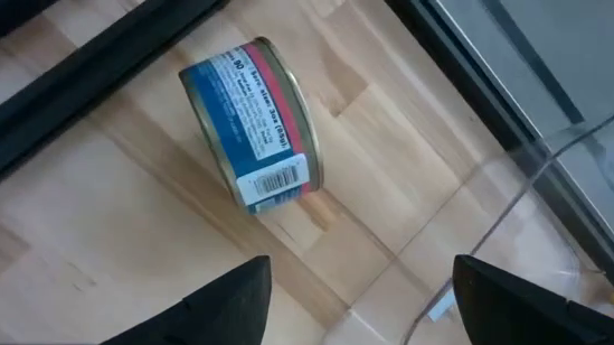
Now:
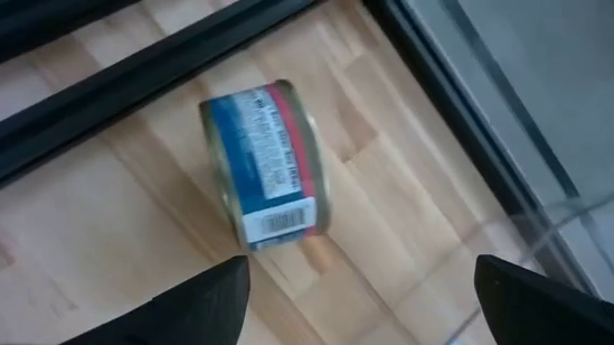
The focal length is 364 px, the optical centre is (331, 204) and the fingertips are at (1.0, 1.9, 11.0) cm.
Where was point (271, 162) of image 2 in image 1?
[257, 123]
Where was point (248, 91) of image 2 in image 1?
[226, 53]
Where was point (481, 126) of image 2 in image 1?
[476, 66]
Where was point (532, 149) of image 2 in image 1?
[536, 83]
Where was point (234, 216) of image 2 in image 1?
[229, 181]
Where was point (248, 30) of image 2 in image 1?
out of view
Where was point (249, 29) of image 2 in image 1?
out of view
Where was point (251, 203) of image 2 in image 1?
[242, 166]
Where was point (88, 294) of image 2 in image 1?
[107, 269]
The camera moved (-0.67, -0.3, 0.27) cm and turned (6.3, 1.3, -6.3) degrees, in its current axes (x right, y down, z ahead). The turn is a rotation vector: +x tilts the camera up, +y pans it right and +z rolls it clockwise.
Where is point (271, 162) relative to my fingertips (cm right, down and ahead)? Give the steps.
Match in image 1: (257, 123)
Lens distortion: small
Without the rotation = (257, 123) rotated by (-6.3, -1.3, 6.3) degrees = (257, 156)
Shift in x = 257 - 271 = -14 px
Pixels from centre = 257 - 331 = -74 px
Depth = (focal length * move right - pixels from centre * move ahead) / shift = (364 * (-0.67) - (-74) * 0.27) / (-14) = (-243.88 - (-19.98)) / (-14) = -223.9 / (-14) = 16.0 cm
Right of the camera = (x - centre x) * depth / focal length = (271 - 331) * 16.0 / 364 = -2.6 cm
Down from the camera = (y - centre y) * depth / focal length = (162 - 204) * 16.0 / 364 = -1.8 cm
Offset = (right, down, depth) - fingertips = (-2.6, -1.8, 16.0) - (1.0, 1.9, 11.0) = (-3.6, -3.7, 5.0) cm
Between the fingers? no
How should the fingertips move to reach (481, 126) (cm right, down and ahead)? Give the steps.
Match in image 1: (476, 66)
Lens distortion: small
Without the rotation = (476, 66) rotated by (-6.3, -1.3, 6.3) degrees = (474, 126)
Shift in x = 474 - 481 = -7 px, too small to triangulate
Depth by eye ~ 28.6 cm
Right of the camera = (x - centre x) * depth / focal length = (481 - 331) * 28.6 / 364 = 11.8 cm
Down from the camera = (y - centre y) * depth / focal length = (126 - 204) * 28.6 / 364 = -6.1 cm
Offset = (right, down, depth) - fingertips = (11.8, -6.1, 28.6) - (1.0, 1.9, 11.0) = (10.8, -8.0, 17.6) cm
Between the fingers? no
